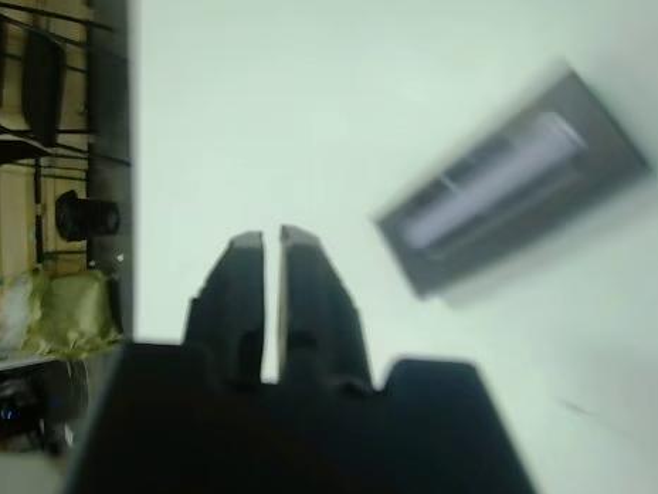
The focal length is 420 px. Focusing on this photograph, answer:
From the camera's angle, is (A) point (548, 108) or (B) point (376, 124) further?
(B) point (376, 124)

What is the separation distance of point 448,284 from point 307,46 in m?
0.20

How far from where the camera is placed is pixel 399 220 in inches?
9.53

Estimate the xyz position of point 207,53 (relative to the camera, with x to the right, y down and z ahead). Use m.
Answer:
(-0.113, -0.180, 0.389)

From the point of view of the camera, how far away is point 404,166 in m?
0.27

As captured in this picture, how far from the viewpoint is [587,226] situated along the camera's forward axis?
0.21 m

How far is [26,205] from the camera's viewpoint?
213.0 centimetres

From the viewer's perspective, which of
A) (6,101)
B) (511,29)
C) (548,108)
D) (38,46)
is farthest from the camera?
(6,101)

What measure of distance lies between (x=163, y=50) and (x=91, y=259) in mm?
2386

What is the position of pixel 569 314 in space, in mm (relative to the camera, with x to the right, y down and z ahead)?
(114, 33, 217)

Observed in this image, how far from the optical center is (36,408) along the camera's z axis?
11.057 feet

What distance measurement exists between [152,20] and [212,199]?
22.2cm

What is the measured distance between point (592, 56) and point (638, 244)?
0.09 metres

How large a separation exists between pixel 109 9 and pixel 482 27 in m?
2.54

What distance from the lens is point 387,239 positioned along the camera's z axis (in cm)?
24.8

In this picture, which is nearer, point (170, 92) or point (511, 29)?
point (511, 29)

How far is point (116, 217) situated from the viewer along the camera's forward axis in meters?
2.17

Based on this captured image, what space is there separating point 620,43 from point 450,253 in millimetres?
112

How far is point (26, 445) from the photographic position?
3.48 m

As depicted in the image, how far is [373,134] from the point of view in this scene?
0.28 m

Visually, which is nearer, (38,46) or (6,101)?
(38,46)

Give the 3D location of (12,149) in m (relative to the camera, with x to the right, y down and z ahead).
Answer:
(-1.440, -0.450, 1.758)

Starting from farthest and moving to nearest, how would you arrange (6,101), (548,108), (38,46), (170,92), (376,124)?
1. (6,101)
2. (38,46)
3. (170,92)
4. (376,124)
5. (548,108)
